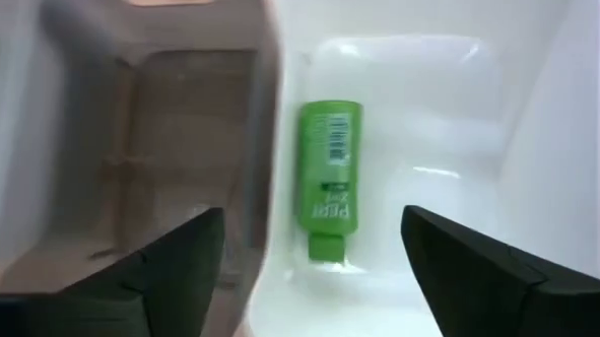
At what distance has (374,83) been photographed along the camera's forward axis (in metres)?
0.231

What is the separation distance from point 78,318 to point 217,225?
0.055 meters

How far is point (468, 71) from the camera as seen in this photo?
0.721ft

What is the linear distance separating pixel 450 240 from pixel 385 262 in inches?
5.95

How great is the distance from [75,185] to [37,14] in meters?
0.106

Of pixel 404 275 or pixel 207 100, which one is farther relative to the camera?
pixel 207 100

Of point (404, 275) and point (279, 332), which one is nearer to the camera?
point (279, 332)

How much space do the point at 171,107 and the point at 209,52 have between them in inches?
2.04

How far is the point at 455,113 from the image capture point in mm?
219

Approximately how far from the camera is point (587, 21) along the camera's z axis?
14.9cm

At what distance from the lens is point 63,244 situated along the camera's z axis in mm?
221

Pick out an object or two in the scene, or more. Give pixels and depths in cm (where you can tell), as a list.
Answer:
- green bottle (329, 178): 20.2 cm
- white bin (535, 140)

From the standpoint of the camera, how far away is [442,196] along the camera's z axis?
8.60 inches

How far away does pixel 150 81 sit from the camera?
260 mm

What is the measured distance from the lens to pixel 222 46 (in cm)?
24.8

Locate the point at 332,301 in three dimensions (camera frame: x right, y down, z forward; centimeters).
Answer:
(2.2, 8.9, 22.2)

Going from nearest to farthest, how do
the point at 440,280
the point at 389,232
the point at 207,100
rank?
the point at 440,280, the point at 389,232, the point at 207,100

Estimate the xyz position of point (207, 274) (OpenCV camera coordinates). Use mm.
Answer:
(-25, 28, 88)
